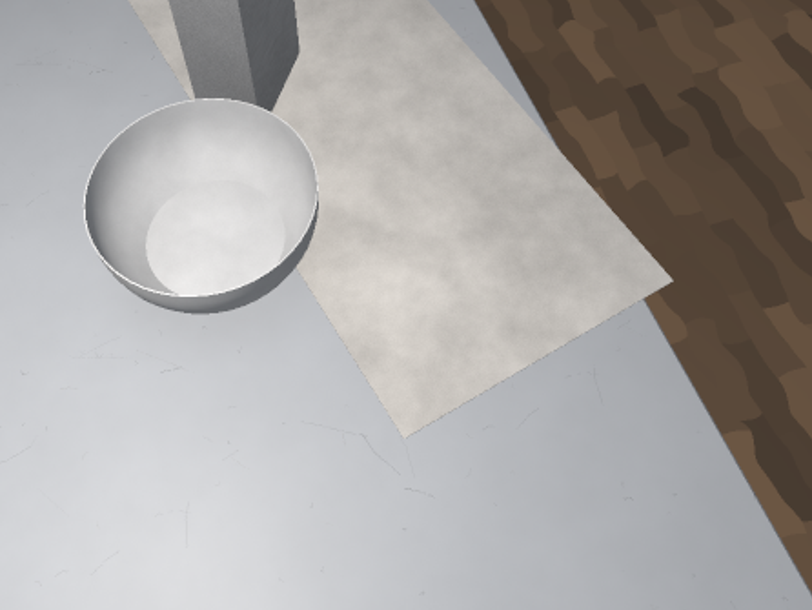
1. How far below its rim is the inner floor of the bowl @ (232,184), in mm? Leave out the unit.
65
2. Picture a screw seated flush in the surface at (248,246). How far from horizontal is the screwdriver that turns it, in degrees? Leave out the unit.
90
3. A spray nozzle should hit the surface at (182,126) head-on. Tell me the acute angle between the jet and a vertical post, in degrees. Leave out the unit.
79
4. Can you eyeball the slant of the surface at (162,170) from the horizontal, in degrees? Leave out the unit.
54
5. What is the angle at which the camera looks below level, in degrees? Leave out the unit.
64
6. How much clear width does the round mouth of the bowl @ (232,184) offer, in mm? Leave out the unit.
158
